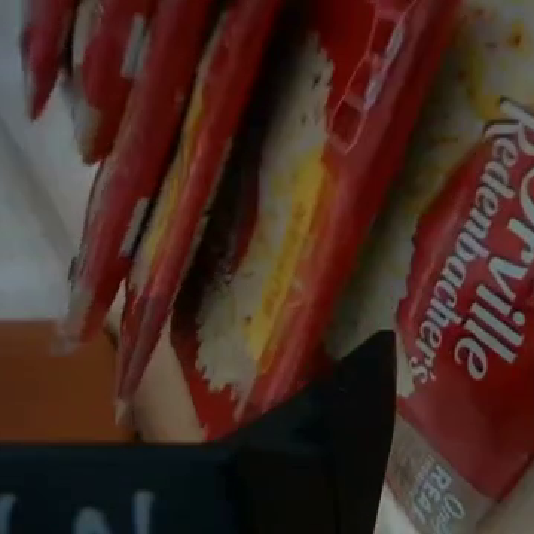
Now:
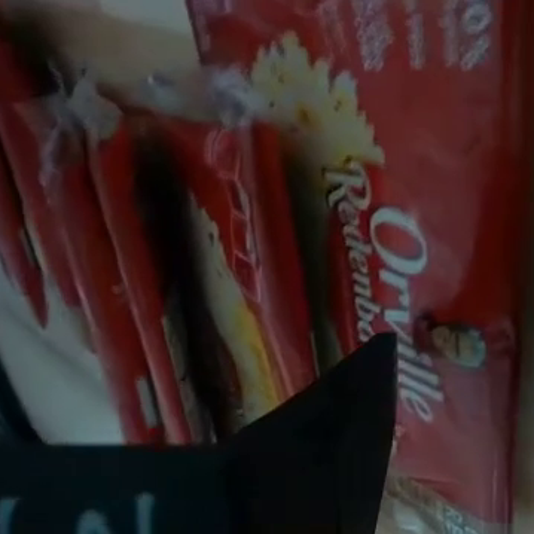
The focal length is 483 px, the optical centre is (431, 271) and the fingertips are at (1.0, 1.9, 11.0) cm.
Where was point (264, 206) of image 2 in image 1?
[413, 63]
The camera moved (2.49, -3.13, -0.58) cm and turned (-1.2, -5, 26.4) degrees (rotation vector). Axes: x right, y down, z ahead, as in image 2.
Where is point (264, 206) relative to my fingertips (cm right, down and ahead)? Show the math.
In image 1: (413, 63)
Lens distortion: small
With the camera's turn undone = (413, 63) rotated by (1.2, 5, -26.4) degrees = (361, 73)
Shift in y = 73 - 206 = -133 px
Pixels from centre = 73 - 271 = -198 px
Depth = (focal length * move down - pixels from centre * move ahead) / shift = (483 * (-3.13) - (-198) * (-0.58)) / (-133) = (-1511.79 - 114.84) / (-133) = -1626.63 / (-133) = 12.2 cm
Right of the camera = (x - centre x) * depth / focal length = (264 - 431) * 12.2 / 483 = -4.2 cm
Down from the camera = (y - centre y) * depth / focal length = (206 - 271) * 12.2 / 483 = -1.6 cm
From the fingertips = (right, down, depth) - fingertips = (-4.2, -1.6, 12.2) - (1.0, 1.9, 11.0) = (-5.2, -3.5, 1.2) cm
Between the fingers? no
